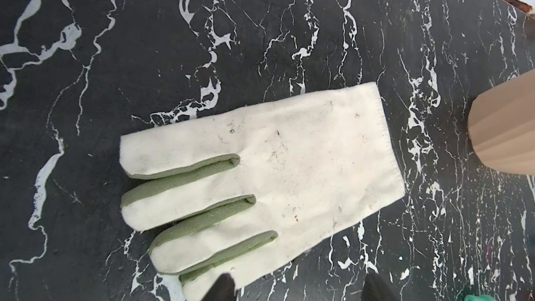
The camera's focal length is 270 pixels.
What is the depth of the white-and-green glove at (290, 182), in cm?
25.3
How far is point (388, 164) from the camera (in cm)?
29.8
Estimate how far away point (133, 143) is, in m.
0.198
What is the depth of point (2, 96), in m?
0.178
